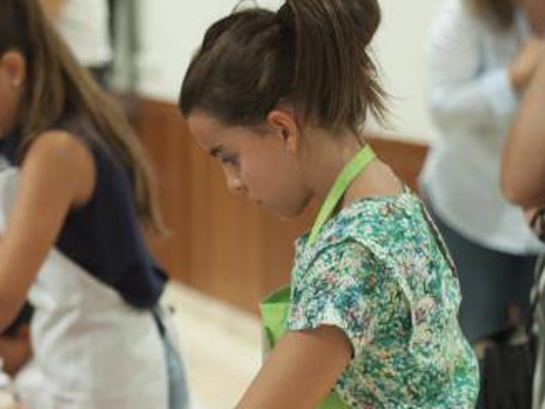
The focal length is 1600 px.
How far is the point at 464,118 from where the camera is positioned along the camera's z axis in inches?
156

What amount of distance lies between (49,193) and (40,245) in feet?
0.30

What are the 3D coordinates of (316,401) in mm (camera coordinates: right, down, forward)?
(47, 213, 1744)

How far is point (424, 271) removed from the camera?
1.77 meters

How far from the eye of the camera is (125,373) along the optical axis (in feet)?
9.75

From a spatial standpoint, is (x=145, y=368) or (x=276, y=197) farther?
(x=145, y=368)

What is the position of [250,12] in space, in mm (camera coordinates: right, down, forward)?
(-25, -215, 1806)

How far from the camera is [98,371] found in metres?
2.95

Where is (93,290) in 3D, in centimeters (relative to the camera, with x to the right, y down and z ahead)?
(-32, 16, 290)

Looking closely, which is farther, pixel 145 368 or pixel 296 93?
pixel 145 368

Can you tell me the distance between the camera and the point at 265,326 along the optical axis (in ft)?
6.31

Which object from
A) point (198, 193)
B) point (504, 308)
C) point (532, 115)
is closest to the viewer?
point (532, 115)

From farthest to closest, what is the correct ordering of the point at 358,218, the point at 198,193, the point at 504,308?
the point at 198,193, the point at 504,308, the point at 358,218

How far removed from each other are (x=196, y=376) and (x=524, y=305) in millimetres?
2097

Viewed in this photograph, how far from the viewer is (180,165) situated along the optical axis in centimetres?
706

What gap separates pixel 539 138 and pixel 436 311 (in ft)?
2.55

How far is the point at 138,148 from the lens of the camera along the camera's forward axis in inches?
112

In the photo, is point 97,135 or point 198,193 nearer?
point 97,135

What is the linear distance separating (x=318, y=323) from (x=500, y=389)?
2.98ft

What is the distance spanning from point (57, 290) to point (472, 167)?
4.70 ft

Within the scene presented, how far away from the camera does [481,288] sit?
3954 millimetres

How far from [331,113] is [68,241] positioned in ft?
3.71

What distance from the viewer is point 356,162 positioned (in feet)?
5.92
